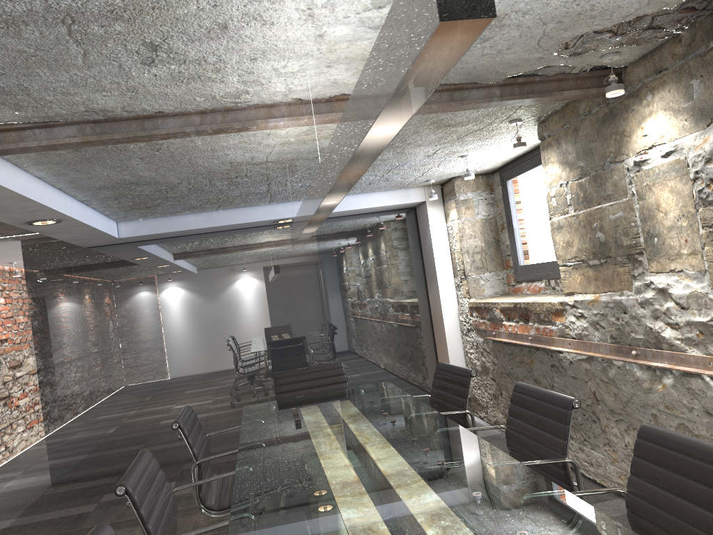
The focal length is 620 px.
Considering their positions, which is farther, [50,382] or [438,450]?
[50,382]

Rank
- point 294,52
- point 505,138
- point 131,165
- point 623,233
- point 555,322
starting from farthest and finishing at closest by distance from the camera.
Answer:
1. point 505,138
2. point 555,322
3. point 131,165
4. point 623,233
5. point 294,52

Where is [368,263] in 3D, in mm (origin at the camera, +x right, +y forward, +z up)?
(116, 5897, 37)

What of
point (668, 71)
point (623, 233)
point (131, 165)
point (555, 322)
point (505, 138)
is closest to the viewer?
point (668, 71)

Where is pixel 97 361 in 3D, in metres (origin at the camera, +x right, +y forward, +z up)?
(-2.30, 5.49, -0.83)

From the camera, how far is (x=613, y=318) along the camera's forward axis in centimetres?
316

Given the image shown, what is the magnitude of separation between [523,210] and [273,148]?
7.70 ft

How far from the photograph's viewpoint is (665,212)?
2684 millimetres

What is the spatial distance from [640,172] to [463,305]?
2.77 meters

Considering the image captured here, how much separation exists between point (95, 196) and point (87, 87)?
2.00 metres

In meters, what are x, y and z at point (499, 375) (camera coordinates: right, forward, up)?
(1.11, 4.80, -0.84)

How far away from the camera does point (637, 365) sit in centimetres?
304

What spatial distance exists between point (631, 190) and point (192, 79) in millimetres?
2019

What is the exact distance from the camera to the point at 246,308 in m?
5.72

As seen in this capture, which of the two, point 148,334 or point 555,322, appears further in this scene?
point 148,334

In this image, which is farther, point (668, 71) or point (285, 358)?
point (285, 358)

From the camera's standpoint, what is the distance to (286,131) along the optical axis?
3.10 metres

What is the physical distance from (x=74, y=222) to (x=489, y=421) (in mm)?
3563

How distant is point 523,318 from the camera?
429 cm

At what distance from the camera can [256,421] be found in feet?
10.5

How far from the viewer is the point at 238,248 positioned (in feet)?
18.8

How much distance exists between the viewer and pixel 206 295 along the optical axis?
18.6 ft

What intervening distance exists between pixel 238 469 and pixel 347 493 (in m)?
0.62
